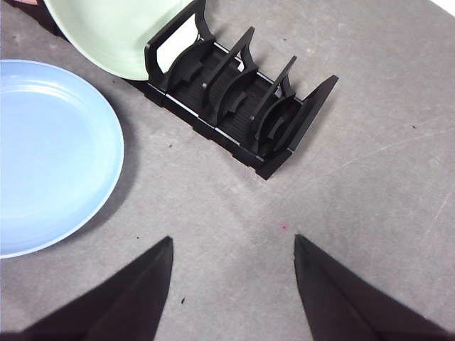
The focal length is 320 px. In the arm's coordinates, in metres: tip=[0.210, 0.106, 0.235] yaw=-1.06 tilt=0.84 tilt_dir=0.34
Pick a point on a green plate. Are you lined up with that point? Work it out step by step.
Green plate: pixel (114, 32)
Spot straight below the gripper: (190, 295)
Offset right in the picture: about -0.103 m
Offset up in the picture: about 0.252 m
Picture right, in the arm's axes = (cos(yaw), sin(yaw)) = (cos(-1.06), sin(-1.06)) = (0.489, -0.872)
Picture up, in the arm's axes = (-sin(yaw), cos(yaw)) = (0.872, 0.489)
Move = offset right * picture right + offset up * picture up = -0.103 * (0.489, -0.872) + 0.252 * (0.872, 0.489) = (0.169, 0.213) m
Target = tip + move = (0.210, 0.106) + (0.169, 0.213) = (0.379, 0.319) m
Length of the move = sqrt(0.169^2 + 0.213^2) = 0.272 m
Lined up (within 0.02 m)? 0.272 >= 0.02, so no
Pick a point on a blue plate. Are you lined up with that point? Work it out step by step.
Blue plate: pixel (50, 157)
Spot straight below the gripper: (190, 295)
Offset right in the picture: about -0.150 m
Offset up in the picture: about 0.124 m
Picture right, in the arm's axes = (cos(yaw), sin(yaw)) = (cos(-1.06), sin(-1.06)) = (0.489, -0.872)
Picture up, in the arm's axes = (-sin(yaw), cos(yaw)) = (0.872, 0.489)
Move = offset right * picture right + offset up * picture up = -0.150 * (0.489, -0.872) + 0.124 * (0.872, 0.489) = (0.035, 0.191) m
Target = tip + move = (0.210, 0.106) + (0.035, 0.191) = (0.245, 0.297) m
Length of the move = sqrt(0.035^2 + 0.191^2) = 0.194 m
Lined up (within 0.02 m)? 0.194 >= 0.02, so no
